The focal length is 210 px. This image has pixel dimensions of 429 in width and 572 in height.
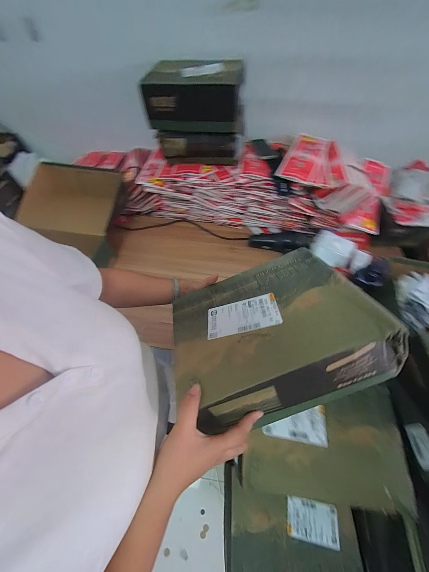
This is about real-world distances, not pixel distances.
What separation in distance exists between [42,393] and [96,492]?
0.10 m

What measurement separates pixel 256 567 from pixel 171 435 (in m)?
0.58

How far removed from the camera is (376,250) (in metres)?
0.94

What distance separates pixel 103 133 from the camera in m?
1.05

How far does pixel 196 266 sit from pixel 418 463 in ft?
2.56

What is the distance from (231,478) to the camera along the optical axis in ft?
1.98

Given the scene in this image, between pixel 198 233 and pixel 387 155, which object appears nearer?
pixel 198 233

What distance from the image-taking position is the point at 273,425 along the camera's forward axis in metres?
0.44

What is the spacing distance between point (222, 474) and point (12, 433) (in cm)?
128.8

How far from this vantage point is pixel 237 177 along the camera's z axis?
0.80 metres

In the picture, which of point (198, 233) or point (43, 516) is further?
point (198, 233)

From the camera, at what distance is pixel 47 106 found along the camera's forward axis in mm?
1054

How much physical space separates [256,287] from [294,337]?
0.452 feet

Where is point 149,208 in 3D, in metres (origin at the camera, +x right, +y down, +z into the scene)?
(-0.298, -0.356, 0.955)

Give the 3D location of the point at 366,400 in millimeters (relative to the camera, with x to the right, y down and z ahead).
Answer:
(337, 254, 464)

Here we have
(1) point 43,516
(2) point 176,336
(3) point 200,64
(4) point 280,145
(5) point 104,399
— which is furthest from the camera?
(4) point 280,145

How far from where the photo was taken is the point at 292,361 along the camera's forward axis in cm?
27.3

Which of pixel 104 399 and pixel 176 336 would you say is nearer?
pixel 104 399

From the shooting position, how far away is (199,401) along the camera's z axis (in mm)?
274

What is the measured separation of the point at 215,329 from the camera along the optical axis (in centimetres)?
37.2

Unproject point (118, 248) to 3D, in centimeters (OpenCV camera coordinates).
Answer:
(-41.7, -16.3, 90.5)

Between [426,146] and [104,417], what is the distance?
169.2 centimetres

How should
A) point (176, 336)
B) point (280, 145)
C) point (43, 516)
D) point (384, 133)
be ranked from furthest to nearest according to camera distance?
point (384, 133)
point (280, 145)
point (176, 336)
point (43, 516)
